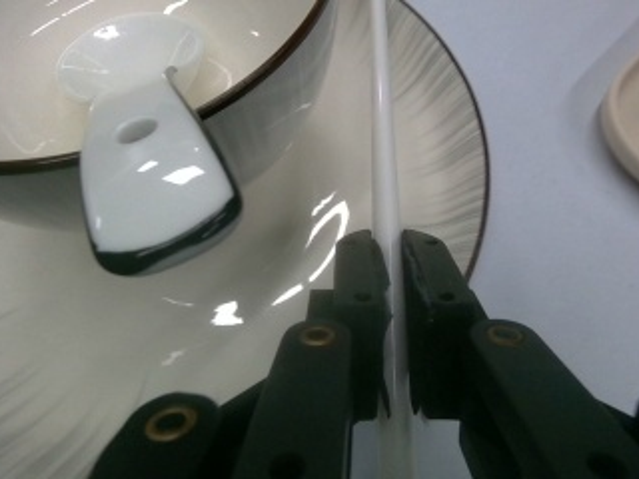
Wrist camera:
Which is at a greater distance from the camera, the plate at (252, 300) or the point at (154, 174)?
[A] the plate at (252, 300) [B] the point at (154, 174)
A
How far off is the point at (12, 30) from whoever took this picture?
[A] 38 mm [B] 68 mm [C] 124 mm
C
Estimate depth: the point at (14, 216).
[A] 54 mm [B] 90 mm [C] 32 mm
B
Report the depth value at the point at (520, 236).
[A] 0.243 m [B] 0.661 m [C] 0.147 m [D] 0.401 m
C
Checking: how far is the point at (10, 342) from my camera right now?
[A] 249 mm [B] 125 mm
B
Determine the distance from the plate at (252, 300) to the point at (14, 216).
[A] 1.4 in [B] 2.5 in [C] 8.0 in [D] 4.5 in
B
